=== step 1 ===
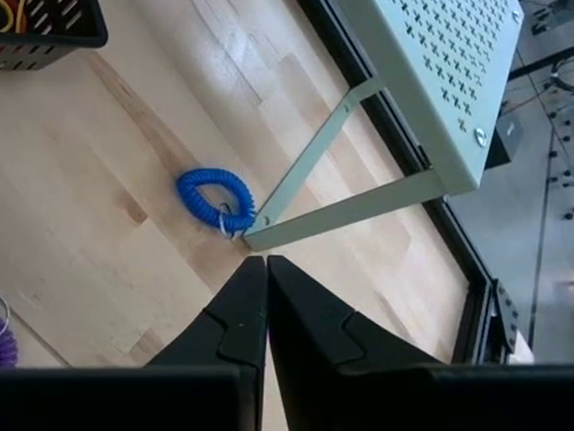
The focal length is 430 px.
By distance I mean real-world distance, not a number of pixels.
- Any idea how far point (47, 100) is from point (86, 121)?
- 2.3cm
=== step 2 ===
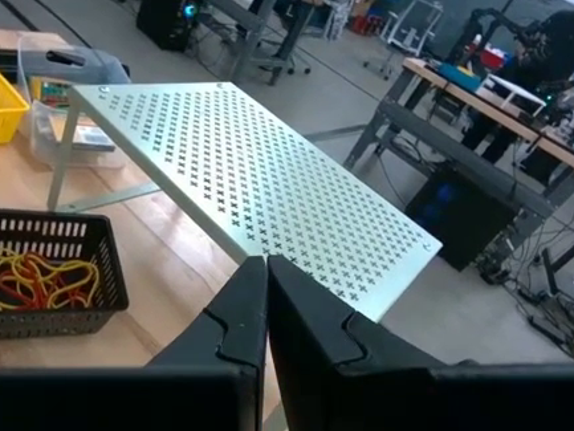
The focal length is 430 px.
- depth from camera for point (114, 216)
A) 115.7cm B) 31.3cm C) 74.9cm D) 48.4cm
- D)
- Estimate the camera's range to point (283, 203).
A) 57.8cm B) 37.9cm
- B)
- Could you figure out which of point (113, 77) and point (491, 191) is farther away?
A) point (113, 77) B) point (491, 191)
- B)
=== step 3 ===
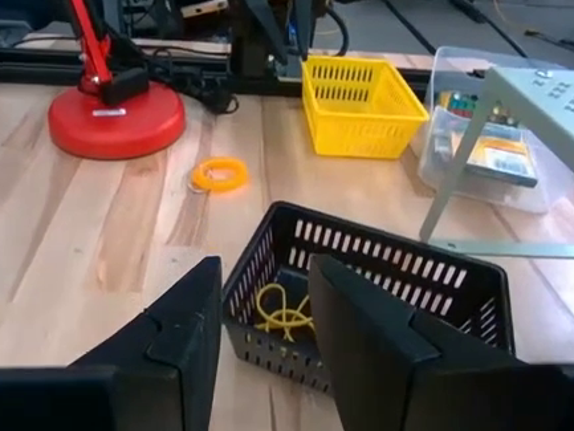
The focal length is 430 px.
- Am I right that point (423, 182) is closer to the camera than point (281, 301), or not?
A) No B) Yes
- A)
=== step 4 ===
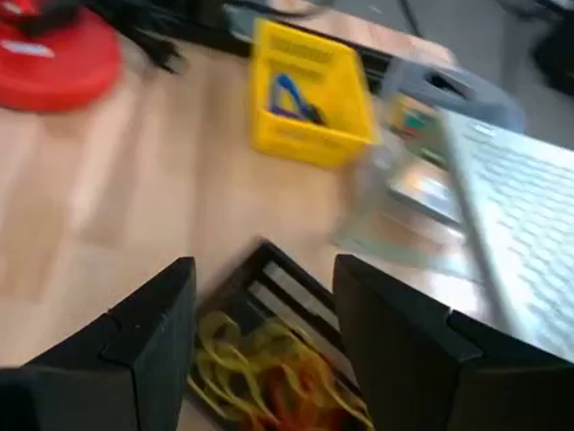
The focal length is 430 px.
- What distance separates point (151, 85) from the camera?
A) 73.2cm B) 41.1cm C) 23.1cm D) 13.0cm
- B)
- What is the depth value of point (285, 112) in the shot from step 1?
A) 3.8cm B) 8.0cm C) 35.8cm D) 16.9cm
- C)
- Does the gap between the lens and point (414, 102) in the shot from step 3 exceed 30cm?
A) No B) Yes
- B)
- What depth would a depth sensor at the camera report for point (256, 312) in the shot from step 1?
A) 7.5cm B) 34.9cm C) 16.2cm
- A)
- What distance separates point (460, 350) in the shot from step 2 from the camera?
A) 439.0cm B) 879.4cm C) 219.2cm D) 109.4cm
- C)
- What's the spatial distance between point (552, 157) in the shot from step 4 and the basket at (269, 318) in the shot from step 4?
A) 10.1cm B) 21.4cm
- B)
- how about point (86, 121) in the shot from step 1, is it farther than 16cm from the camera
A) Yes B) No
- A)
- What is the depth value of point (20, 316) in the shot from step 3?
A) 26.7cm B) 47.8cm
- A)
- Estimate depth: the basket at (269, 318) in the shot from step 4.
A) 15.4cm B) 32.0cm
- B)
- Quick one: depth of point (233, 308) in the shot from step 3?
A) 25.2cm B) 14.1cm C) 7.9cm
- A)
